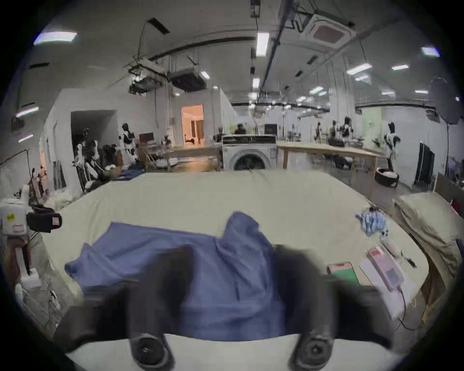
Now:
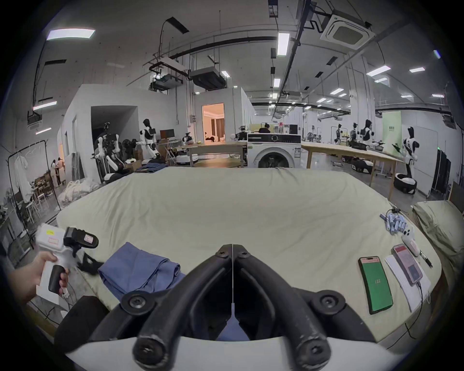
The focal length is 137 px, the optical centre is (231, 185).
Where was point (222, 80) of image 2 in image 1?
[201, 81]
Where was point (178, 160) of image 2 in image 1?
[158, 164]
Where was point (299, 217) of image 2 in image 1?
[265, 223]
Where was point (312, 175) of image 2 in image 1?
[286, 176]
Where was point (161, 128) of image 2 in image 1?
[140, 132]
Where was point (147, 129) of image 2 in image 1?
[126, 133]
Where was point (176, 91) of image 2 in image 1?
[155, 94]
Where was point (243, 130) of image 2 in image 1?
[220, 132]
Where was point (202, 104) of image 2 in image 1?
[182, 106]
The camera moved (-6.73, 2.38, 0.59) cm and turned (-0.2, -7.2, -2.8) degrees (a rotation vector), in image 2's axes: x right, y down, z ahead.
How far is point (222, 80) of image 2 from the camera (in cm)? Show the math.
Match in image 1: (201, 81)
Lens distortion: too large to triangulate
Estimated depth ~ 487.7 cm
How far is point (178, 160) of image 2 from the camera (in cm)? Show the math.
Match in image 1: (158, 164)
Lens distortion: too large to triangulate
Estimated depth ~ 396.8 cm
